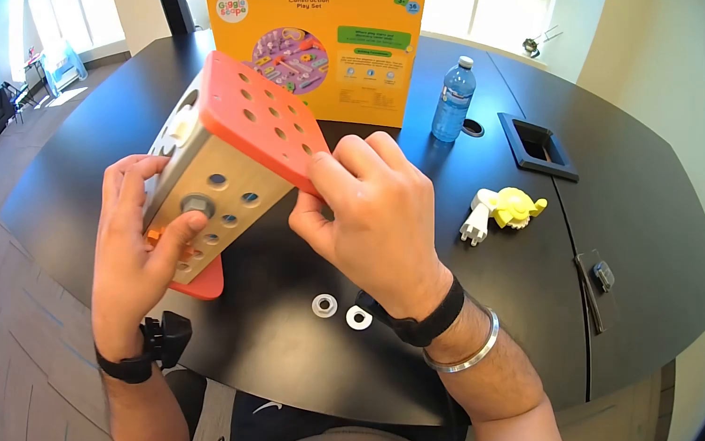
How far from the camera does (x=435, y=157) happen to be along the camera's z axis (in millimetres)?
585

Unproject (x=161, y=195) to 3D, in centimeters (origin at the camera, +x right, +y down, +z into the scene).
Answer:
(-16.5, -2.0, 21.2)

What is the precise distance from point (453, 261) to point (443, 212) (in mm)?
101

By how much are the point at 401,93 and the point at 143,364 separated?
58.6 centimetres

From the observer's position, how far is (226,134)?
0.185 metres

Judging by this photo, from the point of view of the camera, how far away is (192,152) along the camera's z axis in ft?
0.628

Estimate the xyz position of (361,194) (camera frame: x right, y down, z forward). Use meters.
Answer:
(0.005, -0.016, 0.180)

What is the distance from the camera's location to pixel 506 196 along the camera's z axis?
466 mm

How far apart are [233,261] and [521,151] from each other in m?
0.647

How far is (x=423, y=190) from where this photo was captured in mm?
207

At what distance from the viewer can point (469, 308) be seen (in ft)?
0.740

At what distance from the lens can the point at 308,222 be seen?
0.227 metres

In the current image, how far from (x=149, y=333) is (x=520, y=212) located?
0.554 metres

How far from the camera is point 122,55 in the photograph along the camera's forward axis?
1654mm

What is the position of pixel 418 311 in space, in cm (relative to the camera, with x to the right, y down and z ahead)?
(5.2, 7.0, 21.2)

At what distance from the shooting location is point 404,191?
0.191 metres
